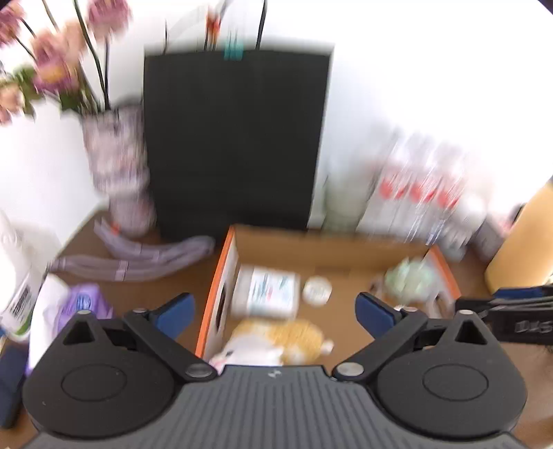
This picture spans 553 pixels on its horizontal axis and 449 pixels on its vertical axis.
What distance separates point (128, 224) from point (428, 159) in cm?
55.6

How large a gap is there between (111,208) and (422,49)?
624mm

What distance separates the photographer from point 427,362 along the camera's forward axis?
0.055 metres

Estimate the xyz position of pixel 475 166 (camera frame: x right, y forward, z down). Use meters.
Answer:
(0.411, 0.401, -0.133)

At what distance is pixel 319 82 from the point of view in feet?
0.856

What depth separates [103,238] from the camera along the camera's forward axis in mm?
418

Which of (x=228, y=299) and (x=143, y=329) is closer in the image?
(x=143, y=329)

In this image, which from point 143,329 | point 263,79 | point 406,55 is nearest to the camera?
point 143,329

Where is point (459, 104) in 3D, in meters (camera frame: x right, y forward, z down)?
(0.329, 0.333, -0.227)

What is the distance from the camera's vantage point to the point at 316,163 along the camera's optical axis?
325 millimetres

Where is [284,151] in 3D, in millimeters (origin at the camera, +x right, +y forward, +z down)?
(11, 322, -103)

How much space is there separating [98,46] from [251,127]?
250 mm

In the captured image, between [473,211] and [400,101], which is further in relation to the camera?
[473,211]

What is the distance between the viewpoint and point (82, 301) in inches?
9.47

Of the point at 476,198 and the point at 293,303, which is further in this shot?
the point at 476,198

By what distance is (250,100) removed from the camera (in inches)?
11.37

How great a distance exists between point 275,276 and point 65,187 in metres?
0.599

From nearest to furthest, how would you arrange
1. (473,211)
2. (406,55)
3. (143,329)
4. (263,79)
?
(143,329) < (263,79) < (406,55) < (473,211)

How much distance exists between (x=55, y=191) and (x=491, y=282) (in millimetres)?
1078

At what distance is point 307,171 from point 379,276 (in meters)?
0.211

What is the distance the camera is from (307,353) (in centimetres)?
25.0

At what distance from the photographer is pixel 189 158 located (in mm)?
342

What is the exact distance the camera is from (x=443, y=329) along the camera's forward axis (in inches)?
2.98
